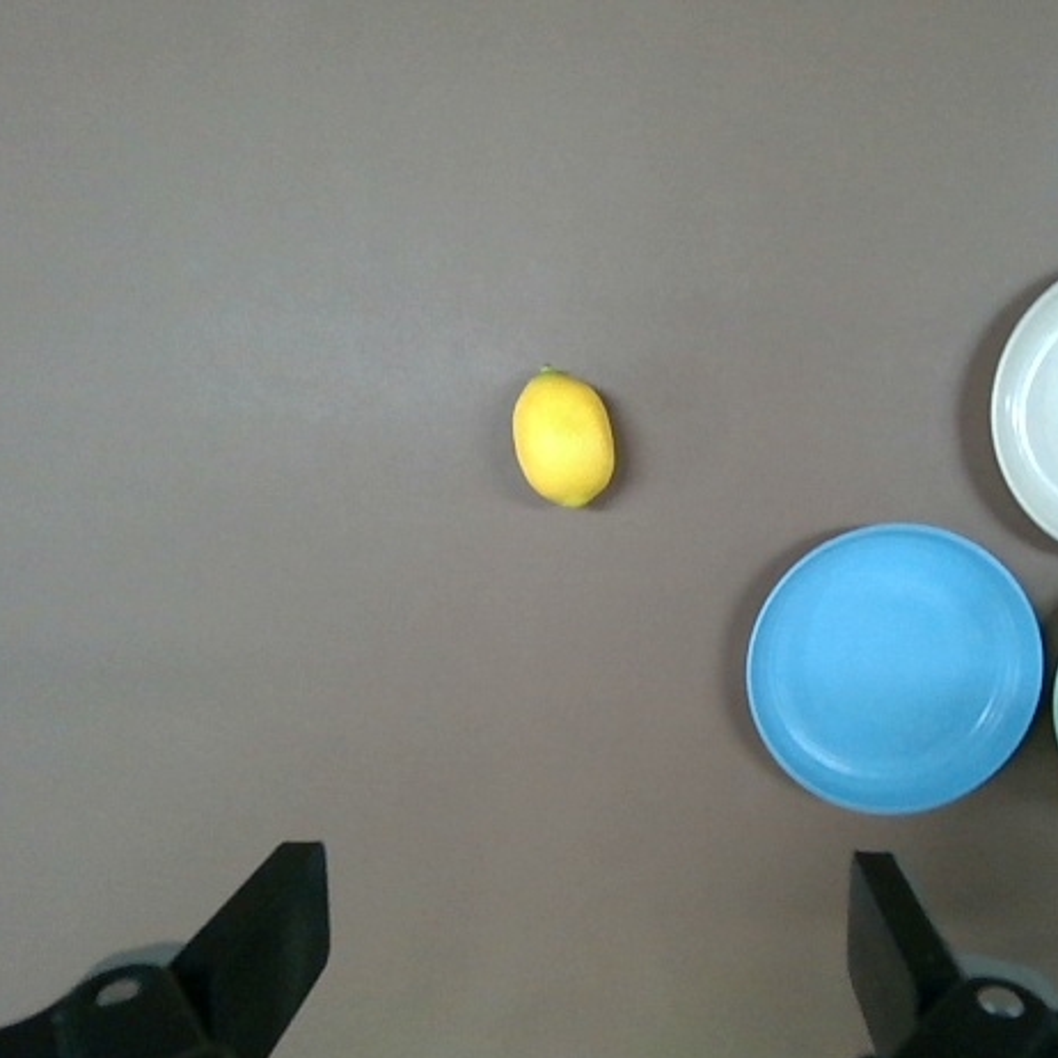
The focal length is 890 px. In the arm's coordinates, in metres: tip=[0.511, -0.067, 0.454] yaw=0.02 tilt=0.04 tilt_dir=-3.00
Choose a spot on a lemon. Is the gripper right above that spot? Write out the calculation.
Lemon: pixel (564, 440)
Going straight down, the gripper lands at: (658, 587)
Gap right in the picture ≈ -0.055 m
Gap up in the picture ≈ 0.100 m
Picture right, in the arm's axes = (cos(yaw), sin(yaw)) = (cos(0.02), sin(0.02)) = (1.000, 0.020)
Picture up, in the arm's axes = (-sin(yaw), cos(yaw)) = (-0.020, 1.000)
Move = gap right × picture right + gap up × picture up = -0.055 × (1.000, 0.020) + 0.100 × (-0.020, 1.000) = (-0.057, 0.099) m
Target = tip + move = (0.511, -0.067) + (-0.057, 0.099) = (0.454, 0.032) m
Length of the move = √((-0.057)² + 0.099²) = 0.114 m
Lined up (within 0.02 m)? 0.114 ≥ 0.02, so no
